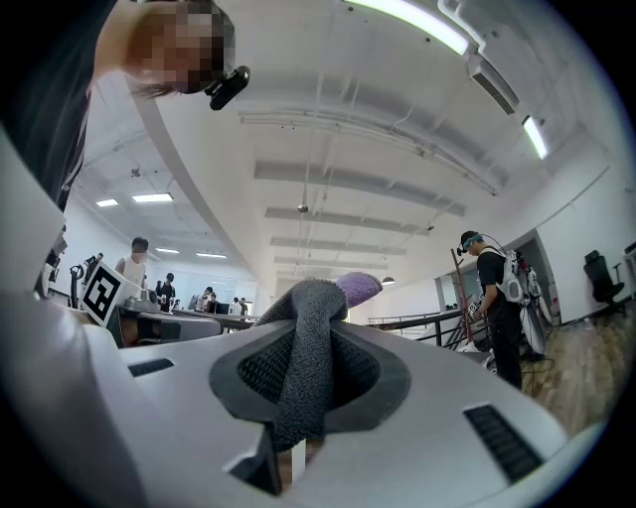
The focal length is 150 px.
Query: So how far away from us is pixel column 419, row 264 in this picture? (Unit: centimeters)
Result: about 520 cm
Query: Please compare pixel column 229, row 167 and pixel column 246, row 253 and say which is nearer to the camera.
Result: pixel column 229, row 167
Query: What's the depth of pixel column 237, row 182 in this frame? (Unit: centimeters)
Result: about 218 cm
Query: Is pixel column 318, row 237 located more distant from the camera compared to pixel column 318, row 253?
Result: no
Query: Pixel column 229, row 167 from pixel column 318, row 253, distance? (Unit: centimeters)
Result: about 499 cm
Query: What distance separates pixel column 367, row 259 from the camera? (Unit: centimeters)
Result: about 680 cm
